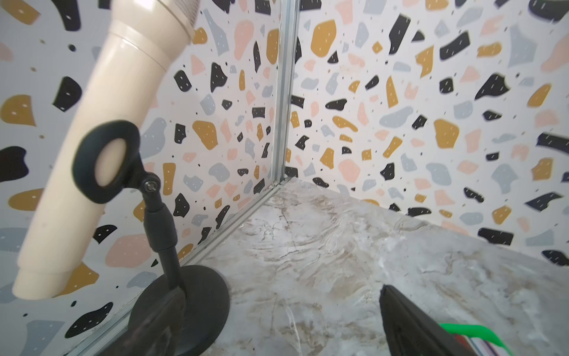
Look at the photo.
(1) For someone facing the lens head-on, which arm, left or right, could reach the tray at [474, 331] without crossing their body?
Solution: left
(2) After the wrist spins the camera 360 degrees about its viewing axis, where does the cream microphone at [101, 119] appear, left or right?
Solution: left
